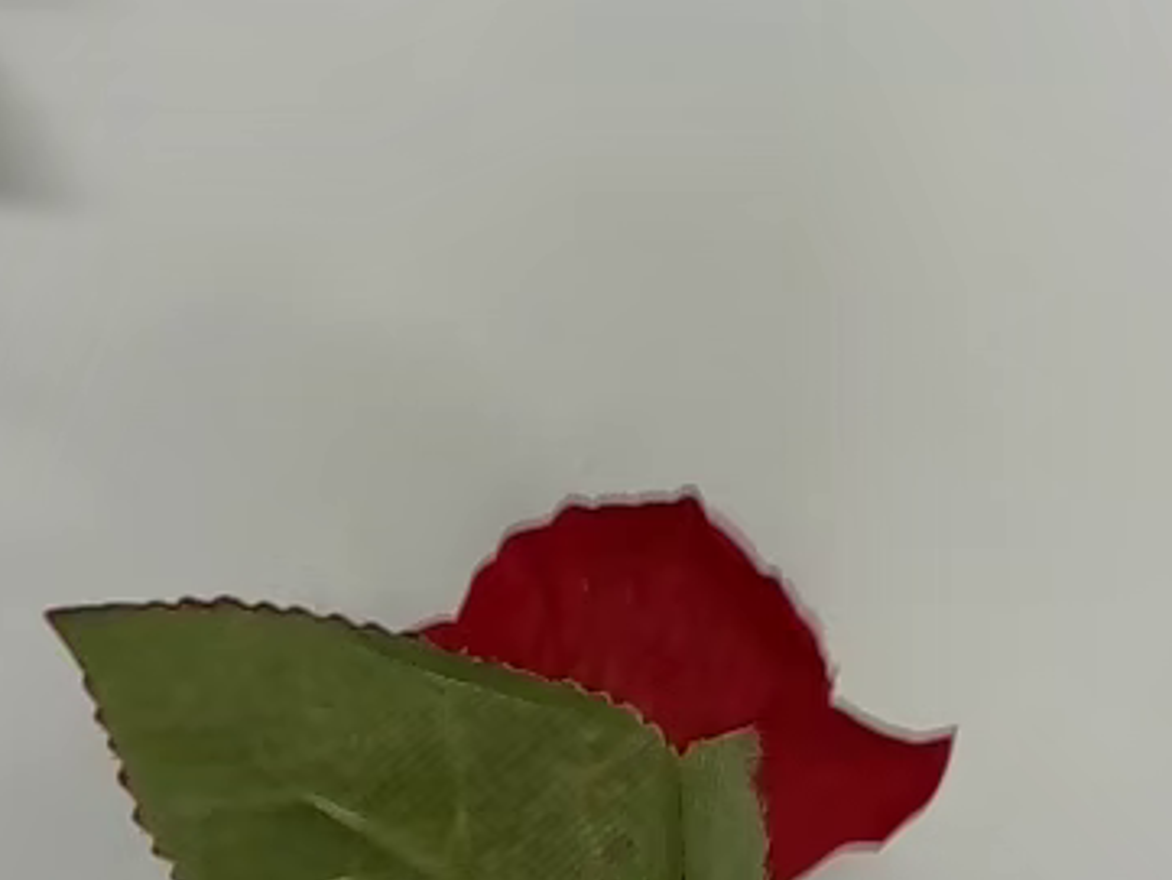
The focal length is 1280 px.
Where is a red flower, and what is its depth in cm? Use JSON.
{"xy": [663, 612], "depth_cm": 25.3}
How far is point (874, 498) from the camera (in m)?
0.285
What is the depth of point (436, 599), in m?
0.249
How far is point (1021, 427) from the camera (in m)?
0.301
